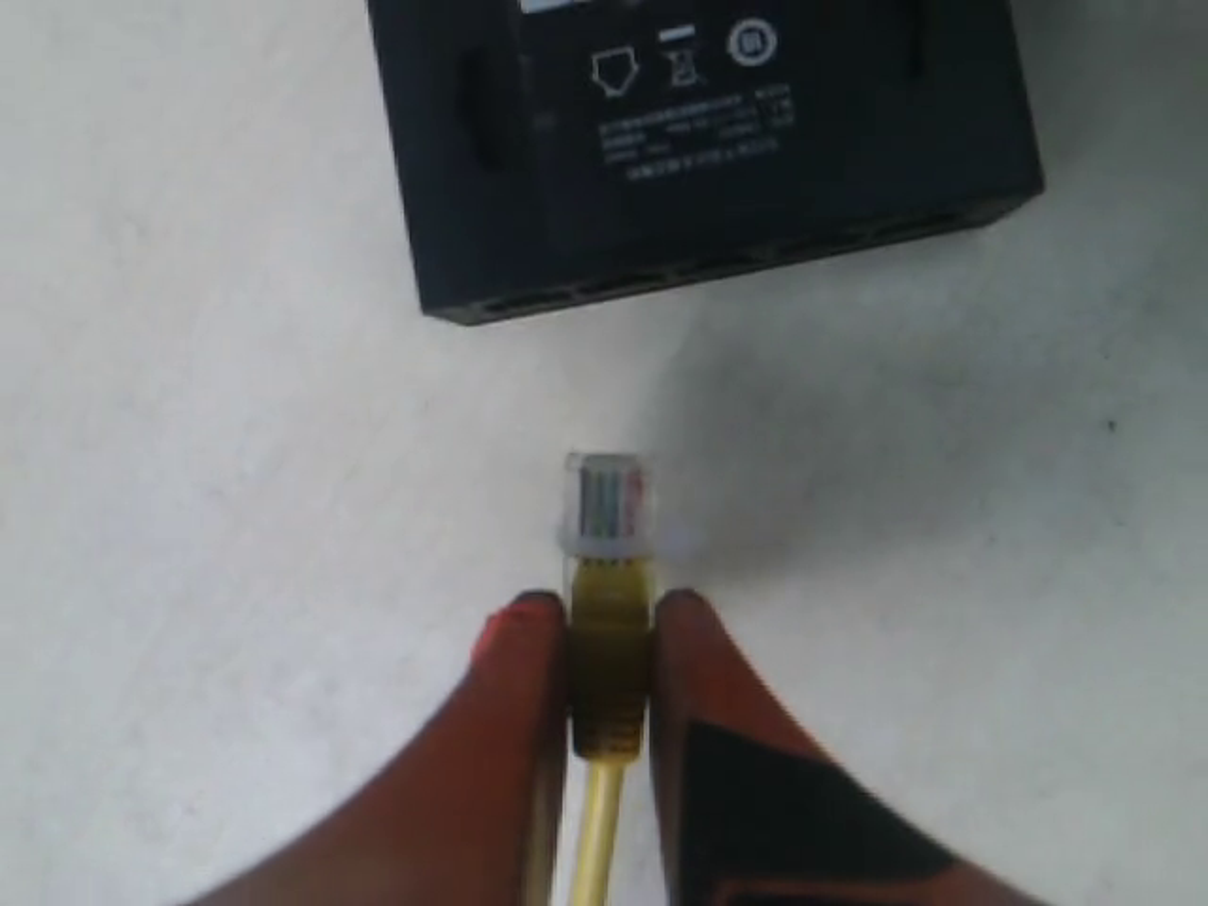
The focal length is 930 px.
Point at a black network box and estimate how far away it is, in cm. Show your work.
Position in the image: (597, 150)
Edges: (397, 166), (1018, 58)
Apparent size = √((1018 − 397)² + (166 − 58)²) = 630 px
Physical size ≈ 8.0 cm
Depth = focal length × physical size / apparent size = 930 × 8.0 / 630 = 11.8 cm
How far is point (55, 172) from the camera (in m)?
0.156
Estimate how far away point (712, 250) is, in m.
0.120
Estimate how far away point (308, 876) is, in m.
0.061
